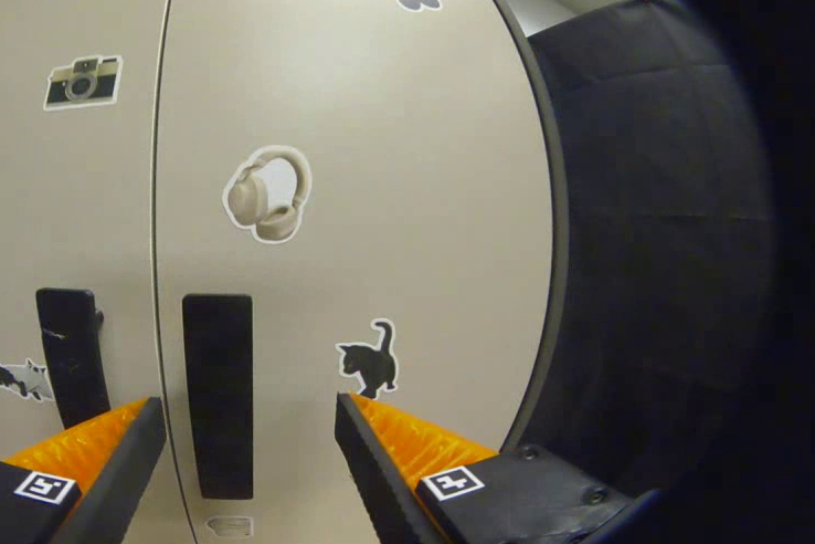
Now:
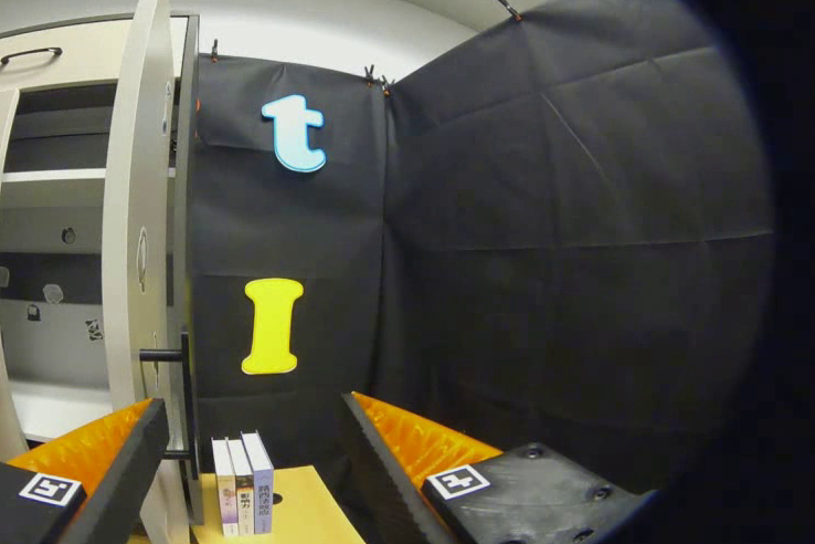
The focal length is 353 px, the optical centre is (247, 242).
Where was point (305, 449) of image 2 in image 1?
hidden
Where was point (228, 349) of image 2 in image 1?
hidden
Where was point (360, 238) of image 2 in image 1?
hidden
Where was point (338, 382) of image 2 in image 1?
hidden
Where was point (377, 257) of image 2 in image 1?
hidden
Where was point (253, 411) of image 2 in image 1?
hidden
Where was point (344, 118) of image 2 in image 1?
hidden
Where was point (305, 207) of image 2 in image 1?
hidden
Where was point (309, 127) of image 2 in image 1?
hidden
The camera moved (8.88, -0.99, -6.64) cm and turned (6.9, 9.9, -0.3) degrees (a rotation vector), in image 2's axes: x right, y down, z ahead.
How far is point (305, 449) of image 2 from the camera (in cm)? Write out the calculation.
Match in image 1: hidden, so can't triangulate
Depth by eye: about 32.4 cm
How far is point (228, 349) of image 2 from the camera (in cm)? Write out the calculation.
Match in image 1: hidden, so can't triangulate
Depth by eye: about 31.3 cm
